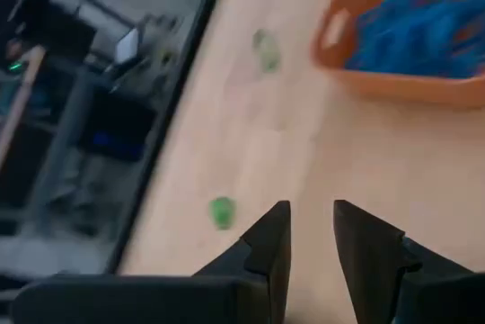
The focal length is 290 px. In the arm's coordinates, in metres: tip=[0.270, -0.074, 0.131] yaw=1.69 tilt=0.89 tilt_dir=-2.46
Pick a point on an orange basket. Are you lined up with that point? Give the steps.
Orange basket: at (476, 91)
Where the gripper would land if it went straight down: (401, 247)
Error right in the image: about 0.070 m
Error up in the image: about 0.091 m
Image right, in the arm's axes = (cos(yaw), sin(yaw)) = (cos(1.69), sin(1.69)) = (-0.119, 0.993)
Image up, in the arm's axes = (-sin(yaw), cos(yaw)) = (-0.993, -0.119)
Move = error right * image right + error up * image up = 0.070 * (-0.119, 0.993) + 0.091 * (-0.993, -0.119) = (-0.099, 0.059) m
New position = tip + move = (0.270, -0.074) + (-0.099, 0.059) = (0.171, -0.015) m
Length of the move = sqrt((-0.099)^2 + 0.059^2) = 0.115 m
Lined up (within 0.02 m)? 0.115 >= 0.02, so no
